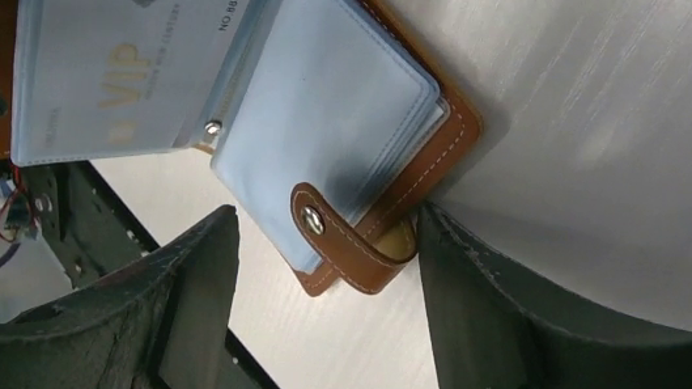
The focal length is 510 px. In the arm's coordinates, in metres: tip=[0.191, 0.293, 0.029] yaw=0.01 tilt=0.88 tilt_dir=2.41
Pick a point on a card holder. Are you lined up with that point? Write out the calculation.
Card holder: at (330, 153)
Going straight down, the gripper lands at: (329, 215)
Offset right in the image ~ -0.008 m
Offset up in the image ~ 0.015 m
Image right, in the arm's axes = (cos(yaw), sin(yaw)) = (cos(0.01), sin(0.01)) = (1.000, 0.010)
Image up, in the arm's axes = (-sin(yaw), cos(yaw)) = (-0.010, 1.000)
Move = offset right * image right + offset up * image up = -0.008 * (1.000, 0.010) + 0.015 * (-0.010, 1.000) = (-0.008, 0.015) m
New position = tip + move = (0.191, 0.293) + (-0.008, 0.015) = (0.183, 0.308) m
Length of the move = sqrt((-0.008)**2 + 0.015**2) = 0.017 m
Lined up (within 0.02 m)? 0.017 < 0.02, so yes
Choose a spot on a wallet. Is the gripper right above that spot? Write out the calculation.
Wallet: at (155, 13)
Going straight down, the gripper lands at: (329, 215)
Offset right in the image ~ -0.039 m
Offset up in the image ~ 0.056 m
Image right, in the arm's axes = (cos(yaw), sin(yaw)) = (cos(0.01), sin(0.01)) = (1.000, 0.010)
Image up, in the arm's axes = (-sin(yaw), cos(yaw)) = (-0.010, 1.000)
Move = offset right * image right + offset up * image up = -0.039 * (1.000, 0.010) + 0.056 * (-0.010, 1.000) = (-0.040, 0.056) m
New position = tip + move = (0.191, 0.293) + (-0.040, 0.056) = (0.151, 0.349) m
Length of the move = sqrt((-0.040)**2 + 0.056**2) = 0.069 m
Lined up (within 0.02 m)? 0.069 >= 0.02, so no
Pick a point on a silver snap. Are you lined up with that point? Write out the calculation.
Silver snap: at (311, 219)
Going straight down, the gripper lands at: (329, 215)
Offset right in the image ~ -0.005 m
Offset up in the image ~ -0.002 m
Image right, in the arm's axes = (cos(yaw), sin(yaw)) = (cos(0.01), sin(0.01)) = (1.000, 0.010)
Image up, in the arm's axes = (-sin(yaw), cos(yaw)) = (-0.010, 1.000)
Move = offset right * image right + offset up * image up = -0.005 * (1.000, 0.010) + (-0.002) * (-0.010, 1.000) = (-0.005, -0.002) m
New position = tip + move = (0.191, 0.293) + (-0.005, -0.002) = (0.186, 0.291) m
Length of the move = sqrt((-0.005)**2 + (-0.002)**2) = 0.005 m
Lined up (within 0.02 m)? 0.005 < 0.02, so yes
